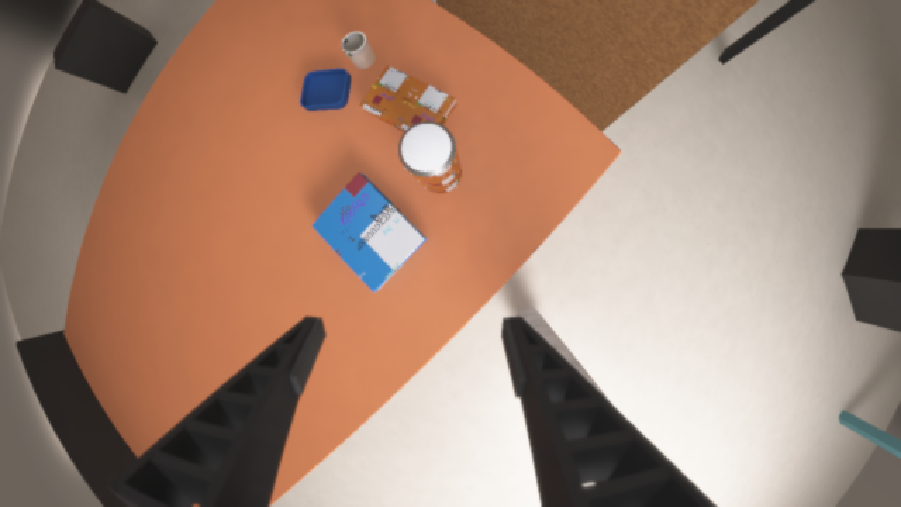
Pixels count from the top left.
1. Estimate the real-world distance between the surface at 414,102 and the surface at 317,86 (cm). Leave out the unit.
16
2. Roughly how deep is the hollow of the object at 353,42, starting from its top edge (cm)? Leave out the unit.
5
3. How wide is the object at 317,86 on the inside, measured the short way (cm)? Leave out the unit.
5
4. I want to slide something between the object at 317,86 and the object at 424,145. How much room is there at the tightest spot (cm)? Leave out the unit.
14
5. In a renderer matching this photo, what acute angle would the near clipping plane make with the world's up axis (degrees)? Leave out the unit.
85
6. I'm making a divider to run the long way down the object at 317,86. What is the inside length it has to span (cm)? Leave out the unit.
6
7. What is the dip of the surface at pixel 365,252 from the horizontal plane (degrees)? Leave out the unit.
0
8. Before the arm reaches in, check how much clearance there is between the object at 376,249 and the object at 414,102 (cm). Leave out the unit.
8
